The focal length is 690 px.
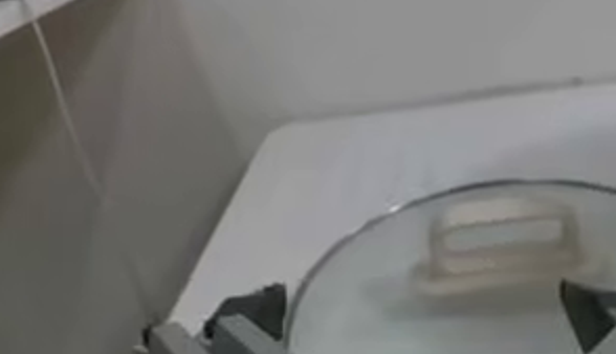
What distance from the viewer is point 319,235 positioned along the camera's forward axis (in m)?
0.543

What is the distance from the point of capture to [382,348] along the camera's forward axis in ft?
1.362

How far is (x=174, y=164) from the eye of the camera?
2.740 ft

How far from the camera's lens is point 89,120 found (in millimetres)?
833

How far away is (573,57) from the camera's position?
680mm

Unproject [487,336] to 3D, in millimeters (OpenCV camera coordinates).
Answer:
(106, 93, 401)

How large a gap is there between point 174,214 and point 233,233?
30.6cm

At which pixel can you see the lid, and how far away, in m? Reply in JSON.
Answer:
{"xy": [520, 269], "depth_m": 0.403}

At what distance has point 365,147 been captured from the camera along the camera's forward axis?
2.181 ft

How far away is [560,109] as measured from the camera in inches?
25.41

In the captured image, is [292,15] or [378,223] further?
[292,15]

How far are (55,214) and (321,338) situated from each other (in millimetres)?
563

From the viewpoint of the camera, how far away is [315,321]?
45.1 centimetres

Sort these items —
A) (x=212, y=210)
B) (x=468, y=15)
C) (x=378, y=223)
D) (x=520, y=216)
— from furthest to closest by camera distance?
(x=212, y=210), (x=468, y=15), (x=378, y=223), (x=520, y=216)

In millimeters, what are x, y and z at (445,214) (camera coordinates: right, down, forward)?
(82, 22, 402)

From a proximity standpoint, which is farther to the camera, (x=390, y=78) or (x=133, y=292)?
(x=133, y=292)

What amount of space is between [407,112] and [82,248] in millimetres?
460

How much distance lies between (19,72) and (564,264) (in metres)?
0.658
